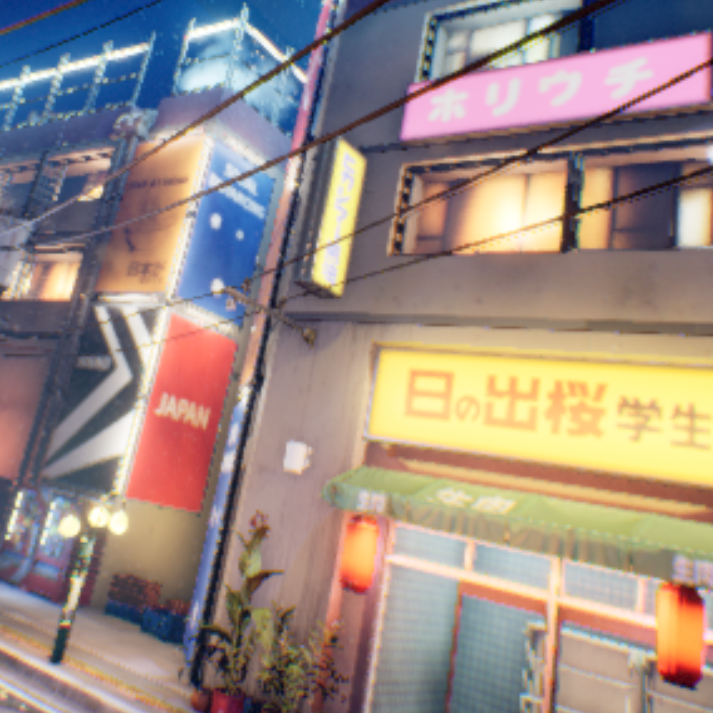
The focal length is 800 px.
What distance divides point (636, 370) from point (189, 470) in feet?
39.9

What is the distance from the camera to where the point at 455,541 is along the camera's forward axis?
14.3m

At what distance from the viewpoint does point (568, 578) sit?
1378 centimetres

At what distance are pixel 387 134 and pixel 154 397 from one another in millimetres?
8830

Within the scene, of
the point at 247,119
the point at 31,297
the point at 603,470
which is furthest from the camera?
the point at 31,297

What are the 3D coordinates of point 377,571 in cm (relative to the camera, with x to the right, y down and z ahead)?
(20, 281, 1195)

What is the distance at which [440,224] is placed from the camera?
13.2 metres

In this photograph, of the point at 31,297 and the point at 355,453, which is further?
the point at 31,297

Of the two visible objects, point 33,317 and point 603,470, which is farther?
point 33,317

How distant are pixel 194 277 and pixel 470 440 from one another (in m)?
10.2

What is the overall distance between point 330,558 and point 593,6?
9629mm

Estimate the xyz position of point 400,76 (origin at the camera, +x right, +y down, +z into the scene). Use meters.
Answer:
(0.76, -4.94, 13.63)

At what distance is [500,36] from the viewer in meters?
13.5

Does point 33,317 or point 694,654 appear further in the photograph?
point 33,317

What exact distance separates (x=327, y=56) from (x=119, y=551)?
1172cm

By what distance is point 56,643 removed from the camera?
12.1 meters

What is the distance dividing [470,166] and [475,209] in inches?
27.1

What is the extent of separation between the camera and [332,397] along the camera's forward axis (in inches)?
500

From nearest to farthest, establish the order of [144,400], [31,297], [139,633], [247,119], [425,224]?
[425,224]
[139,633]
[144,400]
[247,119]
[31,297]

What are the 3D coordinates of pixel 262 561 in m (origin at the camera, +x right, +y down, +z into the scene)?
(-1.48, 2.90, 12.61)

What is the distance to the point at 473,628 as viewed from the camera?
47.0 feet

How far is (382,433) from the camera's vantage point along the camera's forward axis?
1225 centimetres

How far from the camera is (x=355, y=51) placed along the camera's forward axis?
47.1ft
